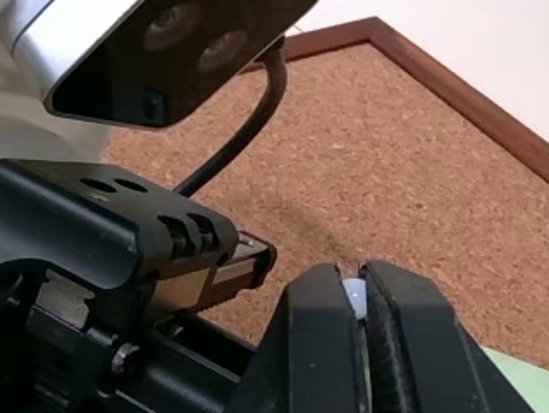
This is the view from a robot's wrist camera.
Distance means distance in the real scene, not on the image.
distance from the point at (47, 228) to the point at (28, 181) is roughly 8 millimeters
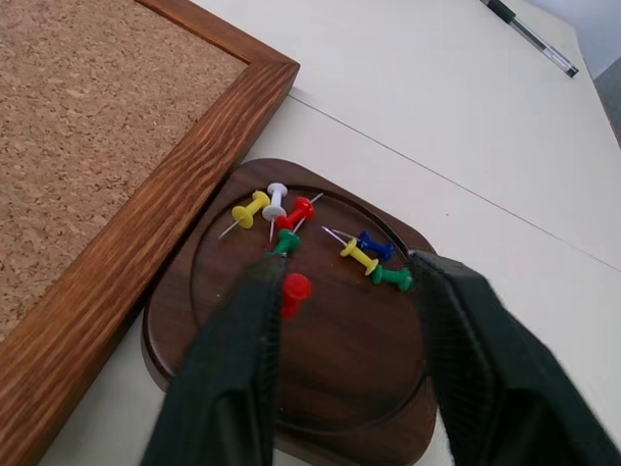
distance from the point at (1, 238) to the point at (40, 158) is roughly 28 millimeters
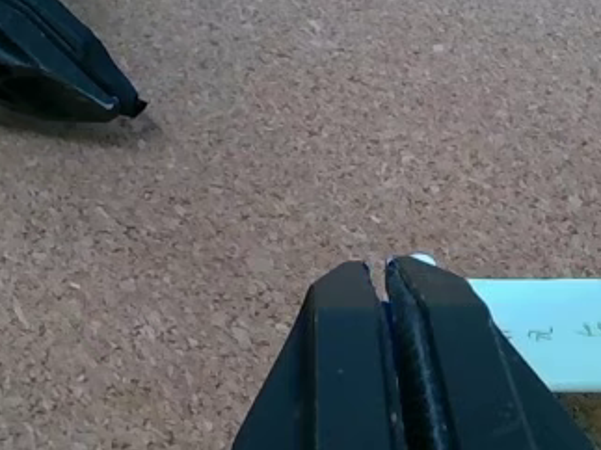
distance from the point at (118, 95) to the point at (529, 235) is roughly 100 millimeters
